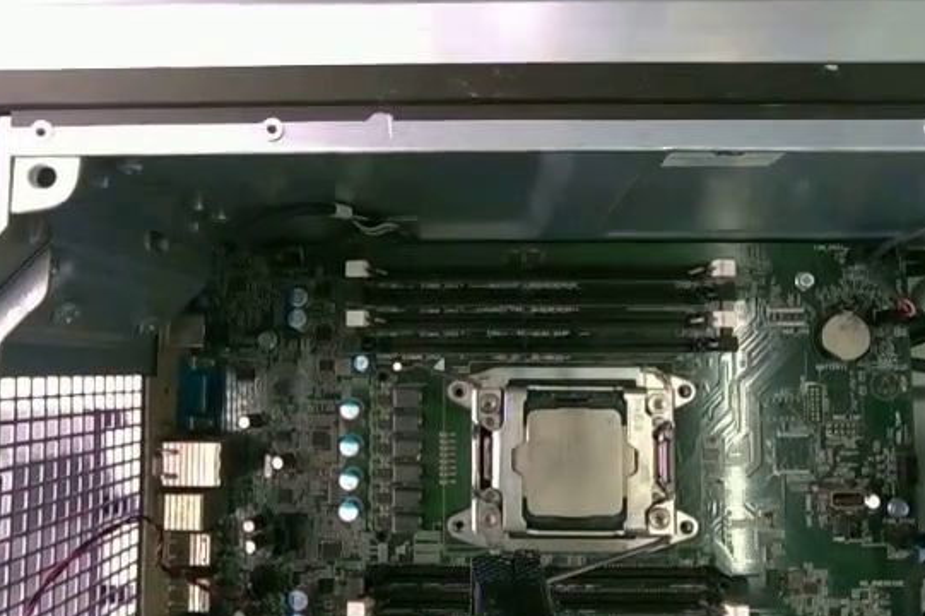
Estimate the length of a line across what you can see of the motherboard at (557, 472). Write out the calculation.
Actual size ≈ 30.3 cm
Opposite edges: (161, 468), (915, 477)
Size in the image = √((915 - 161)² + (477 - 468)²) = 754 px
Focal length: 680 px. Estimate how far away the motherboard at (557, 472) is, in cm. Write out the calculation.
Distance = focal length · actual size / size in the image = 680 · 30.3 / 754 = 27.3 cm
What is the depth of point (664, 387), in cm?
28.2
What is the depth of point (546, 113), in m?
0.141
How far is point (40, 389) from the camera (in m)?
0.194
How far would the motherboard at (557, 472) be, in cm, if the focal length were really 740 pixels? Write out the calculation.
Distance = focal length · actual size / size in the image = 740 · 30.3 / 754 = 29.7 cm
